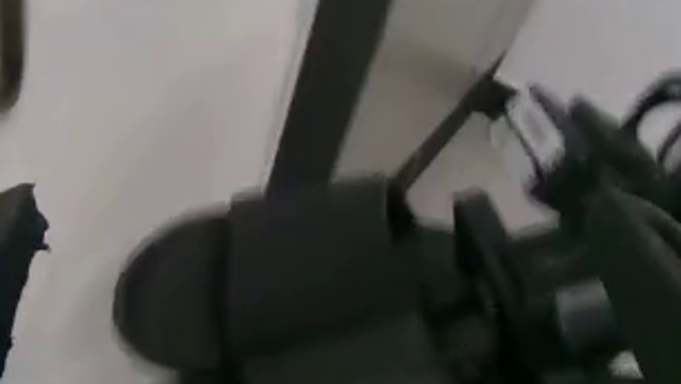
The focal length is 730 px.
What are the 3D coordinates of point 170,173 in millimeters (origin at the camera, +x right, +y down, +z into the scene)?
(-66, -7, 274)

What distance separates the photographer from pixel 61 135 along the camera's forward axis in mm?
200

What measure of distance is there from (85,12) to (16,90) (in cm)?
3.1

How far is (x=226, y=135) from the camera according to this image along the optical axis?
0.306 m

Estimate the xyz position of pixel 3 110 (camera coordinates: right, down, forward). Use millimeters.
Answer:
(-85, -21, 174)

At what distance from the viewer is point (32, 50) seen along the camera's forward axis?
177 millimetres

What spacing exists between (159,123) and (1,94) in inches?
3.24

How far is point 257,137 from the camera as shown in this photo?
1.134 ft

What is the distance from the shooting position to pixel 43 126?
19.1 cm

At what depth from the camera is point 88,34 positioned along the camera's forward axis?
0.196m

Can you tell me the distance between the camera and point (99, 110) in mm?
213

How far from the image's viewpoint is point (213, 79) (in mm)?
275

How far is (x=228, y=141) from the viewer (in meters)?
0.312

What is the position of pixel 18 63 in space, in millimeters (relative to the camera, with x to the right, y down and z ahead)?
(-80, -32, 172)
